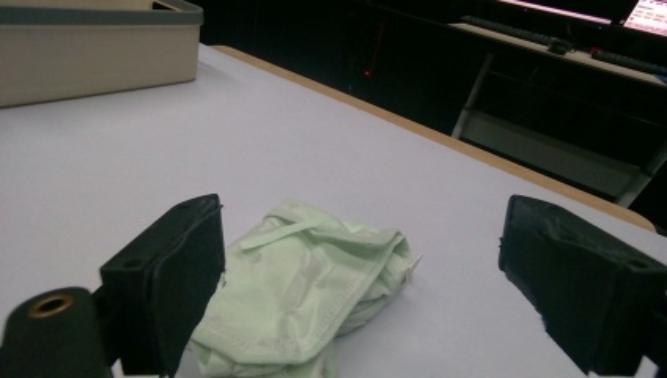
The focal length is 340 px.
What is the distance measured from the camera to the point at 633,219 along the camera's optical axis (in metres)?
0.414

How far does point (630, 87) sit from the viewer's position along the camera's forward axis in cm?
100.8

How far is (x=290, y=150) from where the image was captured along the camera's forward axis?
1.175ft

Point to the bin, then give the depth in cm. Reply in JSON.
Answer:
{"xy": [95, 48], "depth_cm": 34.6}

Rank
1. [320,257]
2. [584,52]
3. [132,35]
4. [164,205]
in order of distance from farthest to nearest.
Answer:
1. [584,52]
2. [132,35]
3. [164,205]
4. [320,257]

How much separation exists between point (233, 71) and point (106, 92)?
0.199m

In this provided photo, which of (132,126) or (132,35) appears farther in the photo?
(132,35)

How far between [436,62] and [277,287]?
1.733 m

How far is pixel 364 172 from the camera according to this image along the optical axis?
0.353 meters

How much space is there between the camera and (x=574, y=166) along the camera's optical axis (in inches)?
60.40

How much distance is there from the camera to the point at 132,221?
23.1cm

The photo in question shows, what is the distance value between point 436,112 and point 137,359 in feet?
5.996

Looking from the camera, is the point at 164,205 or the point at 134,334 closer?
the point at 134,334

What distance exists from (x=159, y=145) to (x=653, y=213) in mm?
1780

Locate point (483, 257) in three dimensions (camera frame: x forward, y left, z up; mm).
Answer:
(279, -124, -55)

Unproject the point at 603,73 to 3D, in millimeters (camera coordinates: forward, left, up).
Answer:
(1007, -807, 347)

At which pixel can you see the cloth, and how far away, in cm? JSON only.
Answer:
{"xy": [304, 296], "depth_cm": 17.9}

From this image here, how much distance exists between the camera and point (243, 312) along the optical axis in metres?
0.170

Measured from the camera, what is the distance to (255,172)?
311 millimetres
